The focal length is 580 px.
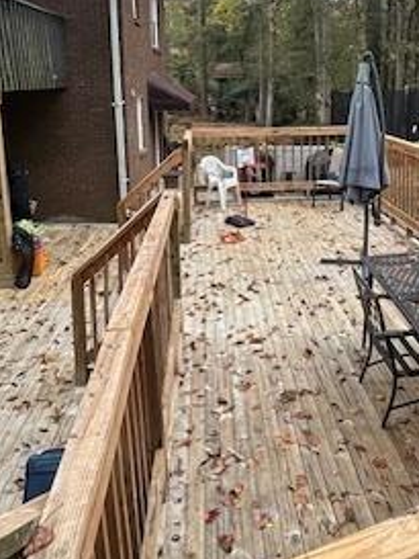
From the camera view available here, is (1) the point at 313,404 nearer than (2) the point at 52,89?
Yes

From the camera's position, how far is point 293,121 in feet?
87.7

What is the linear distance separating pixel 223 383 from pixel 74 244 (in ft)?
17.8

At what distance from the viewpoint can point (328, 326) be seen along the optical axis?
494 centimetres

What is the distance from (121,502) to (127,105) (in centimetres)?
911

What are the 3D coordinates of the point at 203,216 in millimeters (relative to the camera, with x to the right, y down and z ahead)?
(-68, -1033, 9008)

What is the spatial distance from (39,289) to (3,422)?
111 inches

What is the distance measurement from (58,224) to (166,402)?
6.94 meters

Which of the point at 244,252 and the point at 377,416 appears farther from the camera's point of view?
the point at 244,252

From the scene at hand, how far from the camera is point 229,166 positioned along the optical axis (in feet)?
32.6

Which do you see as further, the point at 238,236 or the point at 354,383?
the point at 238,236

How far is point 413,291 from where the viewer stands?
147 inches

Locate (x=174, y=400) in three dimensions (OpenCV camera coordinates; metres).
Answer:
(-0.20, 0.73, 3.99)

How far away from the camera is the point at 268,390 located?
4052 mm

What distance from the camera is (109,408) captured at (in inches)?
68.9

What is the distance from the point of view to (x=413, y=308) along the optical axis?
11.5ft

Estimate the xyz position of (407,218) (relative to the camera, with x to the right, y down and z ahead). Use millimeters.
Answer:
(2610, -829, 7416)

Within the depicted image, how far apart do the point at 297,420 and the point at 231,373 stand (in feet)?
2.42

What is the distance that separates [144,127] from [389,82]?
273 inches

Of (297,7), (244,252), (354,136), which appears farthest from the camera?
(297,7)

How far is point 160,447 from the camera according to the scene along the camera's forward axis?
3.32m

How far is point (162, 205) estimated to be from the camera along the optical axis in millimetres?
4180

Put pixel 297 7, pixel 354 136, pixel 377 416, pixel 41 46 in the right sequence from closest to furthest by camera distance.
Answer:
pixel 377 416
pixel 354 136
pixel 41 46
pixel 297 7
